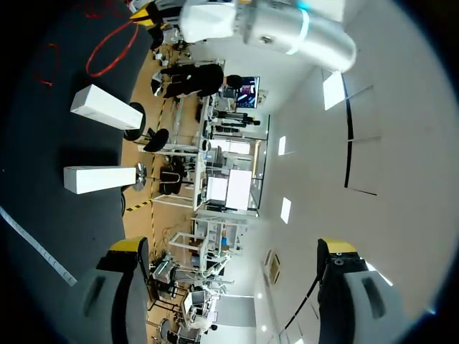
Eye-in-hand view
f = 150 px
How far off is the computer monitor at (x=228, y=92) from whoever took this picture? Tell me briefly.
Maybe 2274 millimeters.

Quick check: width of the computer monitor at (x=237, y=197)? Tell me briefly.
roughly 345 millimeters

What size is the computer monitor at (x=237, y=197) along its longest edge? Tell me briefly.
around 603 millimeters

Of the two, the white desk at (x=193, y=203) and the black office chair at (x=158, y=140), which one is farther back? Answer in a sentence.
The white desk is the farther one.

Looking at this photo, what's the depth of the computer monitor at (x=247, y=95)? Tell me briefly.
2259 millimeters from the camera.

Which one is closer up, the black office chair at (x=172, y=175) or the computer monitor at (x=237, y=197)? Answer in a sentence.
I'd say the black office chair.

